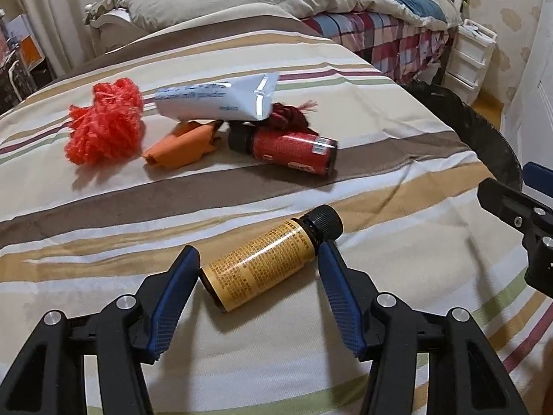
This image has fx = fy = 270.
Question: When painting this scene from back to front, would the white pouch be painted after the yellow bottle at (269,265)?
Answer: no

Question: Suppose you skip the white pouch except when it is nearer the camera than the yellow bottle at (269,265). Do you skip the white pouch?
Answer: yes

